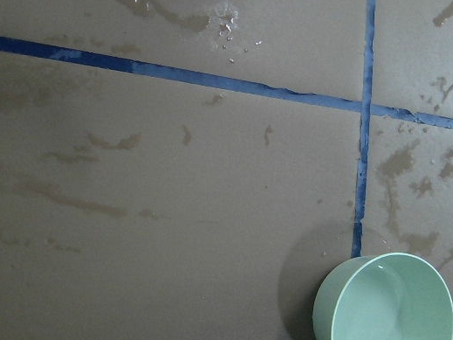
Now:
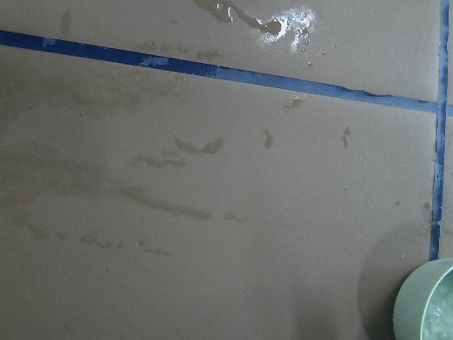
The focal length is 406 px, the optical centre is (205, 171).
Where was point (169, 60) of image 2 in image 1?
[82, 54]
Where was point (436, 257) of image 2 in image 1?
[358, 254]
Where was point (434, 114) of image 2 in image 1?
[358, 114]
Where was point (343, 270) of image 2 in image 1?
[263, 267]
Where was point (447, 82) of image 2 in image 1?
[372, 82]
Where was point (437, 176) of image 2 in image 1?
[361, 175]
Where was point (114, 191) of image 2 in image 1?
[21, 187]
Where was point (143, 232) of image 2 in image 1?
[52, 230]
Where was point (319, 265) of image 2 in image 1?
[238, 262]
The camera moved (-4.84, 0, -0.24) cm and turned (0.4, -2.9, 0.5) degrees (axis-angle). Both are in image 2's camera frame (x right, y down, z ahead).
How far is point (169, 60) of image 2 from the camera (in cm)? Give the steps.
In image 1: (82, 54)
Lens distortion: small
Without the rotation = (82, 54) rotated by (-0.4, 2.9, -0.5) degrees = (103, 60)
Parallax in x = 103 - 169 = -66 px
Pixels from centre = 103 - 205 = -102 px
Depth = (focal length · move right - pixels from centre · move ahead) / parallax = (406 · (-4.84) - (-102) · (-0.24)) / (-66) = (-1965.04 - 24.48) / (-66) = -1989.52 / (-66) = 30.1 cm
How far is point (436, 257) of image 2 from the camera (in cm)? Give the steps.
In image 1: (358, 254)
Lens distortion: small
Without the rotation = (358, 254) rotated by (-0.4, 2.9, -0.5) degrees = (383, 257)
Parallax in x = 383 - 436 = -53 px
Pixels from centre = 383 - 205 = 178 px
Depth = (focal length · move right - pixels from centre · move ahead) / parallax = (406 · (-4.84) - 178 · (-0.24)) / (-53) = (-1965.04 - (-42.72)) / (-53) = -1922.32 / (-53) = 36.3 cm
